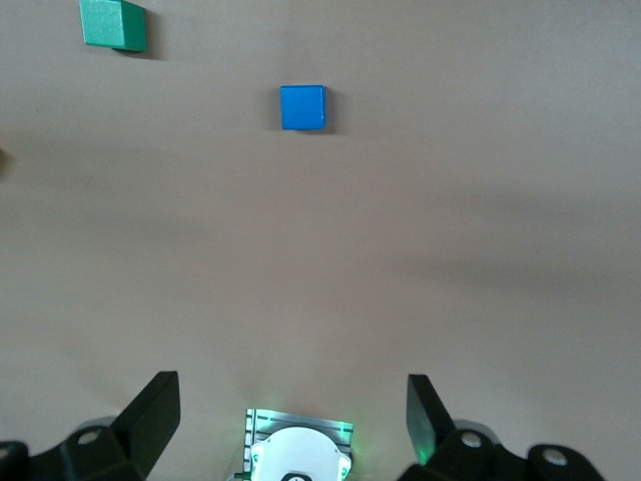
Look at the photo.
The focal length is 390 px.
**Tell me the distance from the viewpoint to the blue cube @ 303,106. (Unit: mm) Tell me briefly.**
The blue cube @ 303,106 is at a depth of 455mm.

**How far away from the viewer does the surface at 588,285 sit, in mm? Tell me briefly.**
From the lens, the surface at 588,285 is about 560mm away.

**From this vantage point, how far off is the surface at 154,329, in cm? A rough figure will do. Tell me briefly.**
Seen from the camera, the surface at 154,329 lies at a depth of 65cm.

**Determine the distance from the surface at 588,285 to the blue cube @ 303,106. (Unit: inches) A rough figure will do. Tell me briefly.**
The vector from the surface at 588,285 to the blue cube @ 303,106 has a length of 19in.

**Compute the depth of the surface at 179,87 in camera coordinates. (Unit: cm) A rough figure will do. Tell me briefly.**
In camera coordinates, the surface at 179,87 has a depth of 50cm.

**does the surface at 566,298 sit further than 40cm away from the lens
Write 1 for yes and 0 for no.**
1

